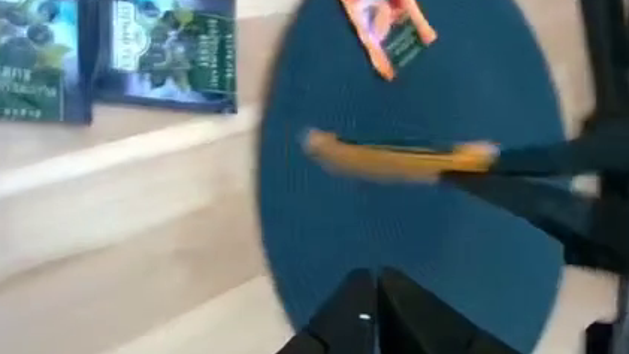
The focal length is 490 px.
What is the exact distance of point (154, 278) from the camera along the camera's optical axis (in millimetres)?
241

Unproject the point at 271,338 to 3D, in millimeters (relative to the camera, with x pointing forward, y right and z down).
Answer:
(283, -26, 96)

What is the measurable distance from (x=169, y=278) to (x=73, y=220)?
55mm

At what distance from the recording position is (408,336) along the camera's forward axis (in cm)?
7.0

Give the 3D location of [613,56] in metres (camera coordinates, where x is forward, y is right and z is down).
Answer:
(0.571, 0.350, -0.141)

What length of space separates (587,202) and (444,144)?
203 millimetres

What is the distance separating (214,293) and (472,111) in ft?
0.888

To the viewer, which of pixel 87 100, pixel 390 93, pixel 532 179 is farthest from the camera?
pixel 390 93

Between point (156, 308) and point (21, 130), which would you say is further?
point (156, 308)

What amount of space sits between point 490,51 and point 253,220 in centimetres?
28.2

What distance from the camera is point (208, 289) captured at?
260 mm

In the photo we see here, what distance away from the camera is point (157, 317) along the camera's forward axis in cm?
24.1

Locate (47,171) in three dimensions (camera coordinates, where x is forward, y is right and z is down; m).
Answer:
(0.213, -0.119, -0.002)

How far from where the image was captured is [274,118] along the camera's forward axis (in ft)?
0.949

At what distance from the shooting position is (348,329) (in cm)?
7.3

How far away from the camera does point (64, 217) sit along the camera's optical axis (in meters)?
0.217

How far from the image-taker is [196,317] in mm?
254

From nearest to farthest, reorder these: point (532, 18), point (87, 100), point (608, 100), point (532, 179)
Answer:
1. point (532, 179)
2. point (87, 100)
3. point (532, 18)
4. point (608, 100)

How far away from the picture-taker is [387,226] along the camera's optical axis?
0.346m

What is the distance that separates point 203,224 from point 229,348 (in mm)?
72

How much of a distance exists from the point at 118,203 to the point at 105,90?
5.4cm

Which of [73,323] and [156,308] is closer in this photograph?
[73,323]

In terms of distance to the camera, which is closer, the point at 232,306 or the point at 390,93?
the point at 232,306
